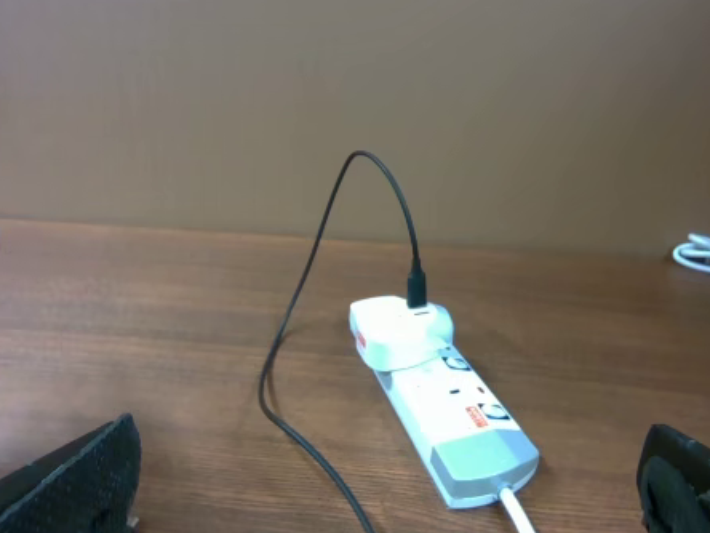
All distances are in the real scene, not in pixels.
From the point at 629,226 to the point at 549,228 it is 95 millimetres.
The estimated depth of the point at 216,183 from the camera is 640 millimetres.
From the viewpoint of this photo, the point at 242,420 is 365 millimetres away.
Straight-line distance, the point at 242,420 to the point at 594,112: 470 millimetres.
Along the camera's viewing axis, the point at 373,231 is 642 millimetres out.
